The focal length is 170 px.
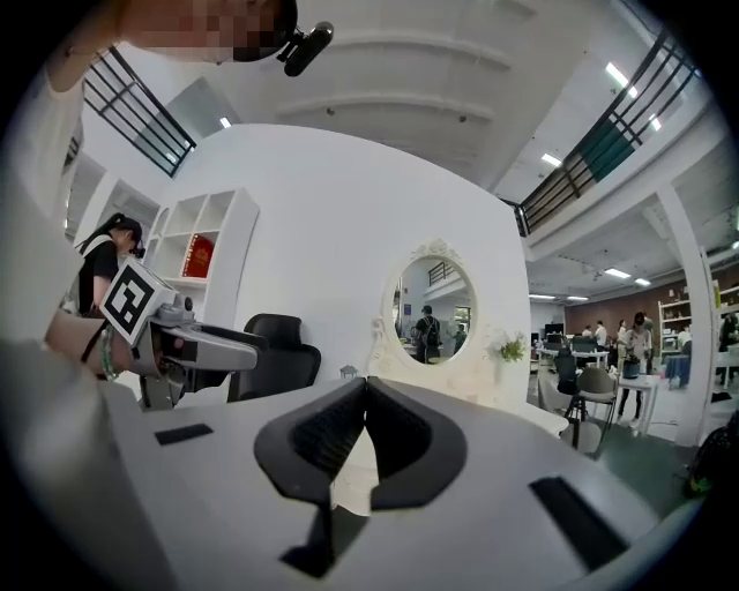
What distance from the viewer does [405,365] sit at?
0.803 metres

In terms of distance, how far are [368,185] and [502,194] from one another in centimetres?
490.5

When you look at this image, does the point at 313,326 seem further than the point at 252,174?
No

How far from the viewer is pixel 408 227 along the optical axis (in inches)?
40.31

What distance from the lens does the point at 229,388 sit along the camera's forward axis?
0.696 m

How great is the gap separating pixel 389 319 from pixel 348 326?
0.249 m

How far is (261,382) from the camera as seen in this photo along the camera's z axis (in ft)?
2.420

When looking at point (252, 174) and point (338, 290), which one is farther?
point (252, 174)

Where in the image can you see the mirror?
(430, 306)

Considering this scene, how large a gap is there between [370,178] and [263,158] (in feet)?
3.744

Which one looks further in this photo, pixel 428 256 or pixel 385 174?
pixel 385 174

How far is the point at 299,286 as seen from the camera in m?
0.999

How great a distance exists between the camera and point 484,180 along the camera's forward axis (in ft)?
12.656

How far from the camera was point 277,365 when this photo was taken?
78.8cm

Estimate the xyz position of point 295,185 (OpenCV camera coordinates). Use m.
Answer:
(-0.585, -0.827, 1.157)

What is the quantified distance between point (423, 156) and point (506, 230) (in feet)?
14.083

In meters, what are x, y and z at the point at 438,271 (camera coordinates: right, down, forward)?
(0.391, -0.120, 0.971)

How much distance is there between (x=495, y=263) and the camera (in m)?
0.964
